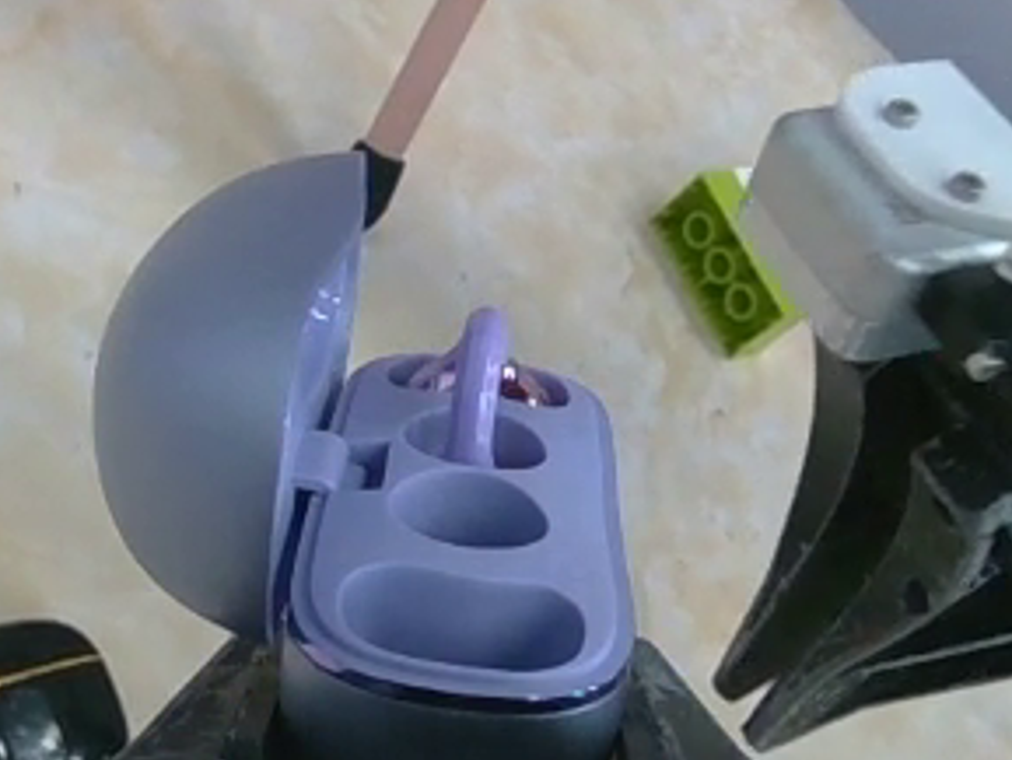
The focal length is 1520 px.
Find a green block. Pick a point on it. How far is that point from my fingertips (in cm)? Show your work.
Where the fingertips would meet: pixel (441, 676), depth ≈ 14.9 cm
Green block: pixel (730, 320), depth ≈ 57.3 cm
Forward = object depth - fingertip depth = 57.3 - 14.9 = 42.4 cm
Right of the fingertips ≈ 10.9 cm
Down from the fingertips ≈ -7.9 cm
Distance = √(forward² + right² + down²) = √(42.4² + 10.9² + (-7.9)²) = 44.5 cm
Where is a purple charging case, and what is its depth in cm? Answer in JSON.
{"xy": [421, 569], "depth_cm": 11.5}
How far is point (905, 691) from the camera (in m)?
0.370
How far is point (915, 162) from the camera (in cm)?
25.3
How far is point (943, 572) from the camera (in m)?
0.307
